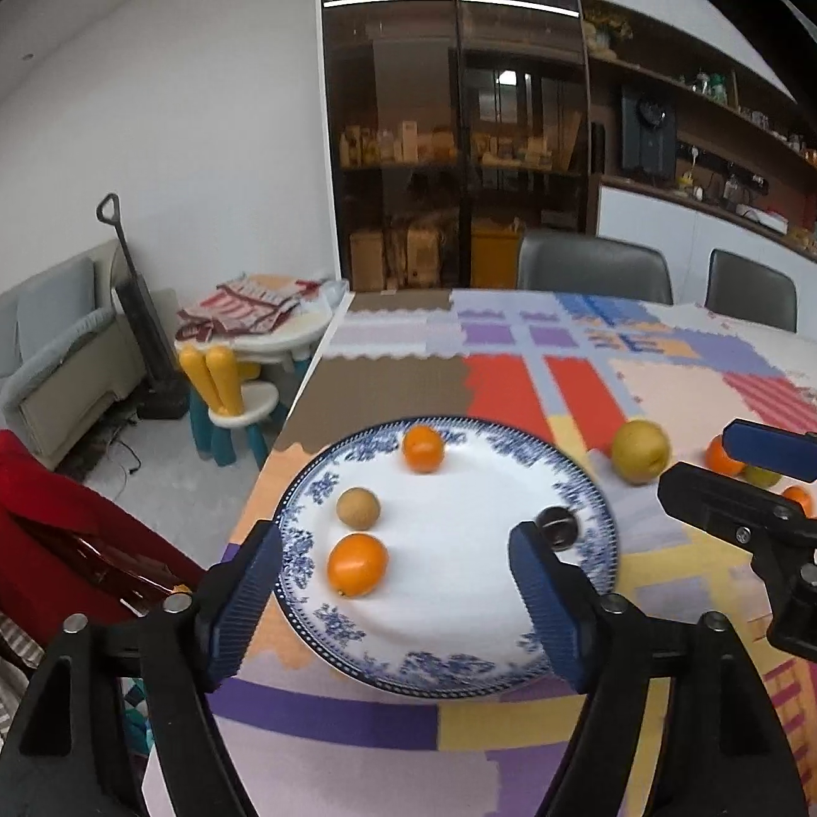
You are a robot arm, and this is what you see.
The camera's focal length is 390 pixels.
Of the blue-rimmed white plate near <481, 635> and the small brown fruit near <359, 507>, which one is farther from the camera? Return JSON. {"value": "small brown fruit"}
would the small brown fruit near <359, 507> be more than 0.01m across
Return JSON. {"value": true}
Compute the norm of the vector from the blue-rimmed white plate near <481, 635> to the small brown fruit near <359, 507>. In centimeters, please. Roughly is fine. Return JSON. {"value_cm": 11}
